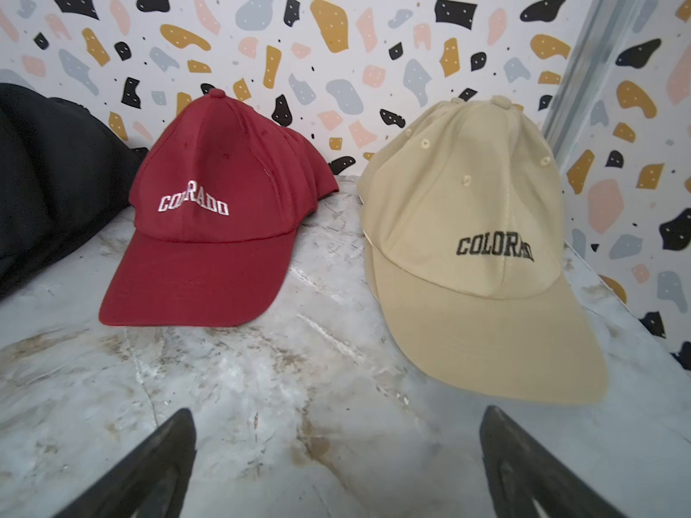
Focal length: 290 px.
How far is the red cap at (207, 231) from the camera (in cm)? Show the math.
Real size ≈ 22.3 cm
Opposite edges: (153, 325), (272, 122)
Size in the image = √((272 - 153)² + (325 - 122)²) = 235 px
Depth = focal length × real size / size in the image = 290 × 22.3 / 235 = 27.5 cm
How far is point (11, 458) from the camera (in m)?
0.166
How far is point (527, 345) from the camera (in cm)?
21.1
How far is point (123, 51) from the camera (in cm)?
41.3
